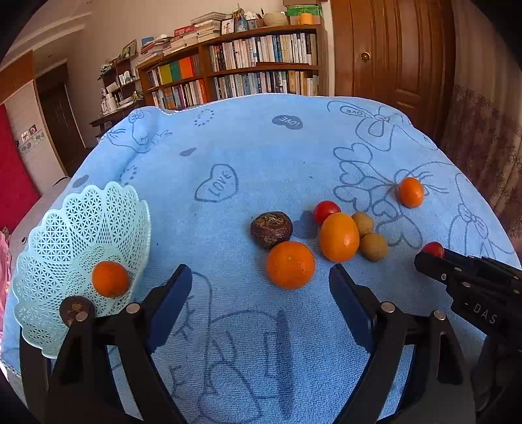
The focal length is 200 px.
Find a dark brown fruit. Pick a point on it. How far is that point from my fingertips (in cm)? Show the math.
Where the fingertips would meet: pixel (258, 266), depth ≈ 13.1 cm
Dark brown fruit: pixel (271, 228), depth ≈ 17.9 cm
Forward = object depth - fingertip depth = 17.9 - 13.1 = 4.8 cm
Right of the fingertips ≈ 1.2 cm
Down from the fingertips ≈ -2.2 cm
Straight-line distance = √(forward² + right² + down²) = √(4.8² + 1.2² + (-2.2)²) = 5.4 cm
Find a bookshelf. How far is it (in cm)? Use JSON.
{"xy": [245, 72], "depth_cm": 110.4}
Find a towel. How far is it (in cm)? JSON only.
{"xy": [245, 147], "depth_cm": 32.4}
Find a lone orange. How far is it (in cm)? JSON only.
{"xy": [410, 192], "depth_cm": 19.3}
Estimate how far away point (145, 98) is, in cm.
149.9
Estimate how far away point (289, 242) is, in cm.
15.9
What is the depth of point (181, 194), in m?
0.251
